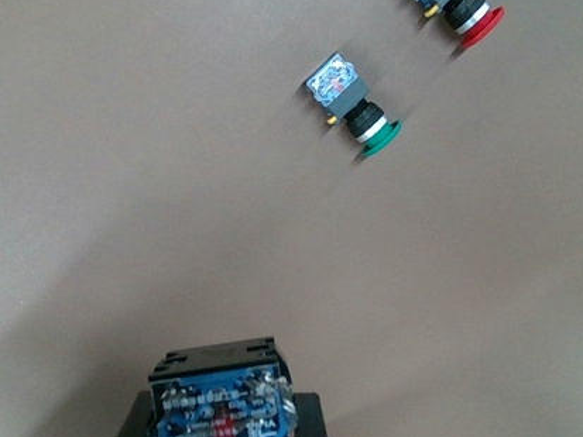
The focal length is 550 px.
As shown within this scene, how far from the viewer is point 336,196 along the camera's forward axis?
0.457m

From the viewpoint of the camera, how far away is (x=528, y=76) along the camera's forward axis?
0.453 metres

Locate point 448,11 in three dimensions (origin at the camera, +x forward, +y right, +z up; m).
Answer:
(0.415, 0.117, 0.155)

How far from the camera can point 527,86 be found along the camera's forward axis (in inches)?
17.89

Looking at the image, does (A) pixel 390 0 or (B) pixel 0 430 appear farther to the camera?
(B) pixel 0 430

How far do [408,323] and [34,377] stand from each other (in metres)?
0.334

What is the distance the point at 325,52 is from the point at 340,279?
0.189 meters

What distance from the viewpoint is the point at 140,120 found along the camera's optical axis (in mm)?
426

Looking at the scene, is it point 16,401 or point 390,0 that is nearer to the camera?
point 390,0

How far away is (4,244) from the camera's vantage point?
43.6 cm

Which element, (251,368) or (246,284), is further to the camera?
(246,284)

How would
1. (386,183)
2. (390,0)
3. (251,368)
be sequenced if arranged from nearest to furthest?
(251,368) → (390,0) → (386,183)

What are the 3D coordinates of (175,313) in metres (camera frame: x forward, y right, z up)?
(0.466, -0.100, -0.082)

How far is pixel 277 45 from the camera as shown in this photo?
42.5 cm

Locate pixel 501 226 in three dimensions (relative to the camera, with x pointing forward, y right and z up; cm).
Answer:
(48.0, 18.1, -0.7)

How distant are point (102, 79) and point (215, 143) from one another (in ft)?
0.327

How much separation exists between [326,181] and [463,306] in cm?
17.0

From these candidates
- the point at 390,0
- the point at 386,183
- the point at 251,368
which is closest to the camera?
the point at 251,368

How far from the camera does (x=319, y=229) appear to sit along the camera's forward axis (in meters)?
0.462

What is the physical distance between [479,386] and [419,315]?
9.7cm

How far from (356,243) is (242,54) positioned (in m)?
0.181

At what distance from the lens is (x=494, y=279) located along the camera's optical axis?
0.491 m

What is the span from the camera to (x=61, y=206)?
0.435 m
